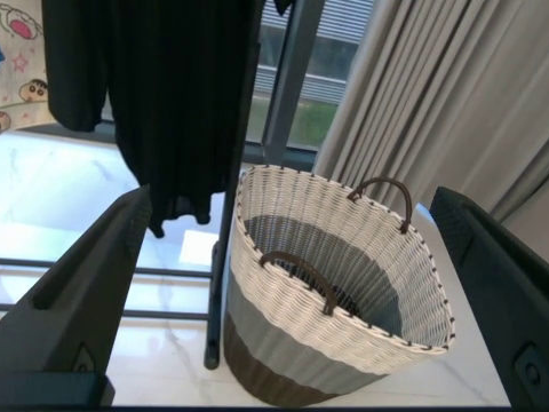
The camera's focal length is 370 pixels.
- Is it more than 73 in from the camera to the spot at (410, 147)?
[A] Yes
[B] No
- B
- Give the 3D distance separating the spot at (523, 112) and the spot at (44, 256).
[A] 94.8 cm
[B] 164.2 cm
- B
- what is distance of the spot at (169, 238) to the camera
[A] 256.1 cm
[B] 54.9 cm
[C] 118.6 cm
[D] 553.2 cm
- C
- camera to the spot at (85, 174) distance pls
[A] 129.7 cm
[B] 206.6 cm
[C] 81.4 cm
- A
